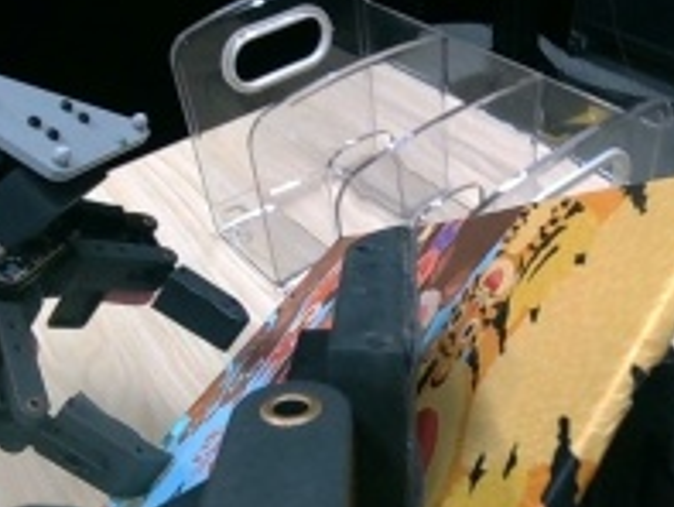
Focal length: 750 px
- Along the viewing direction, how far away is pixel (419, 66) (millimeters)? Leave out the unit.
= 473
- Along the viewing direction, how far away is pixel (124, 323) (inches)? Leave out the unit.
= 18.5
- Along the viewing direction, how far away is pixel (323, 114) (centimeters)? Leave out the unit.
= 49.6
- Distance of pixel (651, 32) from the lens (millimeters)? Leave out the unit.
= 1738
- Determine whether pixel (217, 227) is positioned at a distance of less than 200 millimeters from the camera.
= No
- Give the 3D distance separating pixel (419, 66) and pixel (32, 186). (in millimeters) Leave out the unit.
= 282
